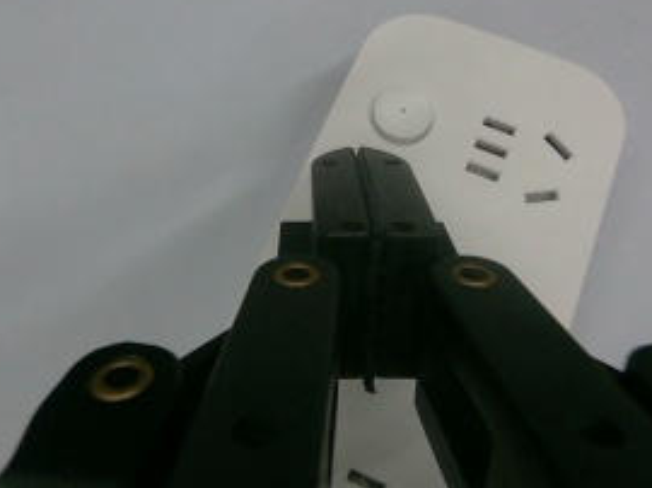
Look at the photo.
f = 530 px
If I flick the power strip sideways toward whichever left-or-right border of the image is closest, does it go right or left?
Options: left | right
right
Is a left pan the correct fix for the power strip being off-centre?
Options: no | yes
no
